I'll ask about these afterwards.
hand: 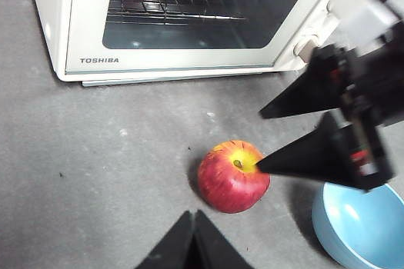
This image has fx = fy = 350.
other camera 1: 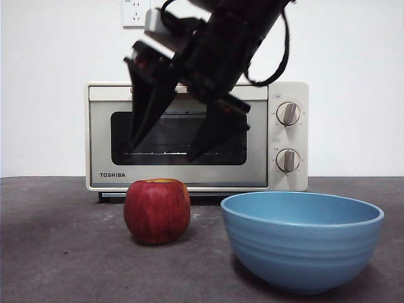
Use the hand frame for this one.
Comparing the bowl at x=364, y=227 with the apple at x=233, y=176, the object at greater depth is the bowl.
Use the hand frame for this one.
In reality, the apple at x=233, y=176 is 3 inches wide.
